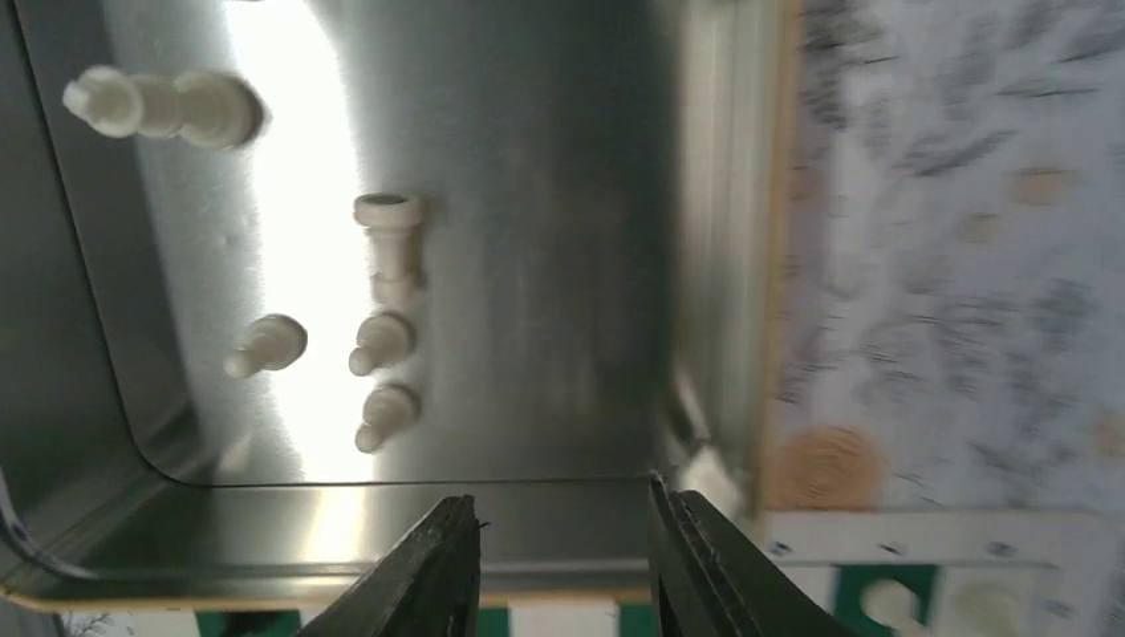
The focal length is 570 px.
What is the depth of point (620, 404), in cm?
17.2
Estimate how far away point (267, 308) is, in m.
0.165
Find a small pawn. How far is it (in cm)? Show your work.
Pixel: (275, 339)
Edge pixels: (229, 353), (305, 335)
Size in pixels = √((305 − 229)² + (353 − 335)²) = 78 px
Real size ≈ 2.1 cm
Distance from the camera = focal length × real size / size in pixels = 570 × 2.1 / 78 = 15.3 cm
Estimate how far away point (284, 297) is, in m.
0.164
